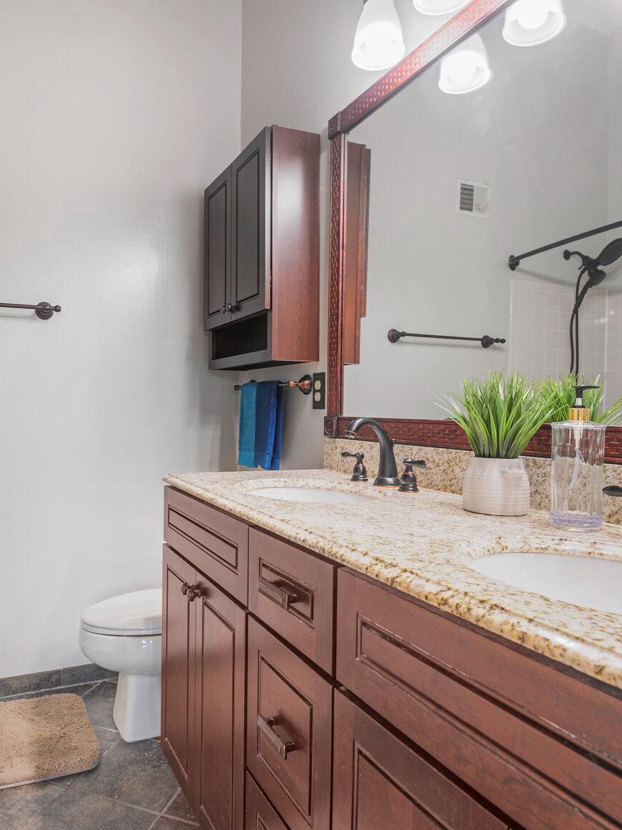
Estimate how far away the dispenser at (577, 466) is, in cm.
88.2
